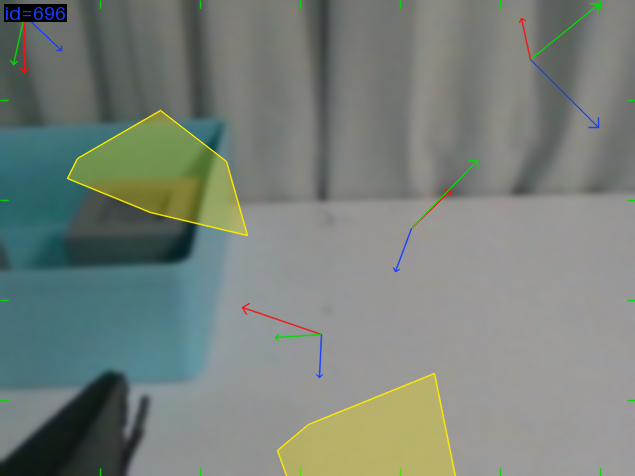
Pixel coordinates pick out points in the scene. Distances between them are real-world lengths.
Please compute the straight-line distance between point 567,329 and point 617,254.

About 5.0 inches

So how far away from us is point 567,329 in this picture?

About 20.7 inches

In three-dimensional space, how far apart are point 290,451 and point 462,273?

About 9.4 inches

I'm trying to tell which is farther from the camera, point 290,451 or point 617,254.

Point 617,254

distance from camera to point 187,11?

About 23.4 inches

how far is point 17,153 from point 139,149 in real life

About 4.5 inches

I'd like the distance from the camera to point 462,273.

About 23.3 inches

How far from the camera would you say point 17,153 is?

About 24.9 inches

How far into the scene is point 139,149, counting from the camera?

About 24.9 inches

